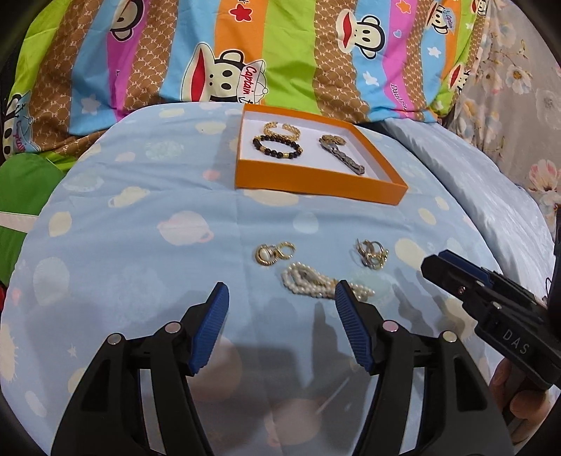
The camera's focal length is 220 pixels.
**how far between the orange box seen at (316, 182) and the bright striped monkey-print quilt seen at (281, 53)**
45.8cm

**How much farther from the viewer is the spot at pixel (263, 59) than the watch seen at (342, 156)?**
12.6cm

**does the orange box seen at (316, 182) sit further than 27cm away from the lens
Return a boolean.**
false

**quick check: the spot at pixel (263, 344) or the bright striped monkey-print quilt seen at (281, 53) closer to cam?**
the spot at pixel (263, 344)

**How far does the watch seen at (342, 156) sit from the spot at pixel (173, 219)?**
24.3cm

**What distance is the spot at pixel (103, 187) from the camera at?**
17.3cm

